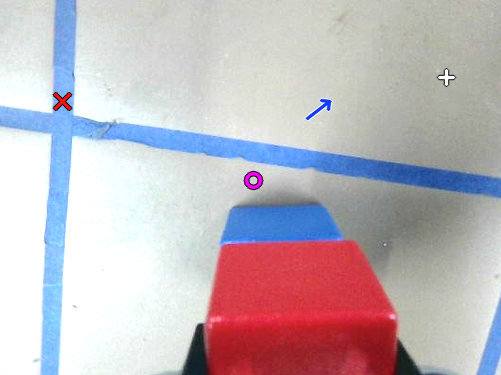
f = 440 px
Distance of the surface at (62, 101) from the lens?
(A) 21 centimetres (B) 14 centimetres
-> A
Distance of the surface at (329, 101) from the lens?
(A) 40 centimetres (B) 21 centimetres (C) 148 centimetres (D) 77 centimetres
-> B
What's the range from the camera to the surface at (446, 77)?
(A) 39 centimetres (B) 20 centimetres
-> B
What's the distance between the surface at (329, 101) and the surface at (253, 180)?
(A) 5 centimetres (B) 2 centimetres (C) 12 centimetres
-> A
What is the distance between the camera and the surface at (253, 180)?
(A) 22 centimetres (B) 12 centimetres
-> A
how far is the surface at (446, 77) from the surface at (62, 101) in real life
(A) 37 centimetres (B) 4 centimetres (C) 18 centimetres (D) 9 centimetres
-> C
